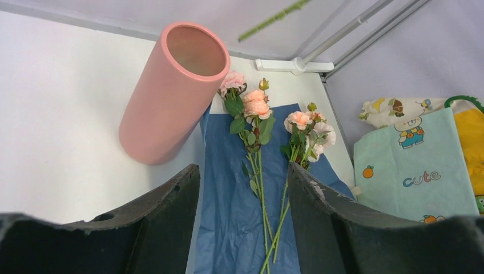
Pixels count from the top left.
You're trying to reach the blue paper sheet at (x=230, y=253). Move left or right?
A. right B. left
B

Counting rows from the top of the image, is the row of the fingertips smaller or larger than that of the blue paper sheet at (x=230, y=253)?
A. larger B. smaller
B

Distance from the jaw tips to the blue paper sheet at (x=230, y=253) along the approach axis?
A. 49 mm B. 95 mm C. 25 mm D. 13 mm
A

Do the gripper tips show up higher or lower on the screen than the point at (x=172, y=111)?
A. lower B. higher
A

